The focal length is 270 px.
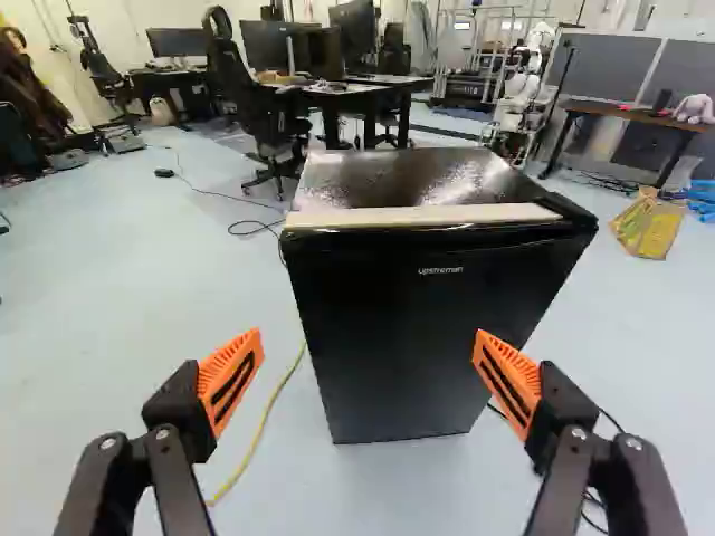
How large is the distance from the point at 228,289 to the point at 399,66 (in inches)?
100.40

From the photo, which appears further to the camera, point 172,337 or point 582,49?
point 582,49

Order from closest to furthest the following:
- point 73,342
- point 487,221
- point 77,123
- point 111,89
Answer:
point 487,221, point 73,342, point 77,123, point 111,89

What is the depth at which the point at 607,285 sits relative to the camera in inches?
60.56

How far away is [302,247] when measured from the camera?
38.1 cm

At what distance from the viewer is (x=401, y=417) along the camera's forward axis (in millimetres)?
774

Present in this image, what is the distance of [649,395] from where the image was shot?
1.030 meters

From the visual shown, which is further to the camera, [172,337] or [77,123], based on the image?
[77,123]

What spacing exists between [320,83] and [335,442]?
91.55 inches

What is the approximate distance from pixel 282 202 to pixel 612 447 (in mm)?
2430

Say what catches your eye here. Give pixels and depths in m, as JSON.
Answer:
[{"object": "small black fridge", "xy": [418, 345], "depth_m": 0.546}, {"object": "floor", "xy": [134, 292], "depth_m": 1.445}, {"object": "yellow bag", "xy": [650, 223], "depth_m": 1.676}, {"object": "pale strip", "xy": [425, 214], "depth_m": 0.414}]

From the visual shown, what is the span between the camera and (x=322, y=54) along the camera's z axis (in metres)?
2.012

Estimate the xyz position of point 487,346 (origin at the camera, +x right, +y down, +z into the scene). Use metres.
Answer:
(0.072, 0.040, 0.161)

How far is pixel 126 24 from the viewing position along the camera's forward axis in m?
3.679

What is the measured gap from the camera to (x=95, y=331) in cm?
124.5

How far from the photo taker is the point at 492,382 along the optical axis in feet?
0.513

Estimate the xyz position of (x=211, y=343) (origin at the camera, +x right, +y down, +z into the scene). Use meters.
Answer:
(-0.700, 0.282, 1.189)

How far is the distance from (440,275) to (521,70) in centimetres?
265.7
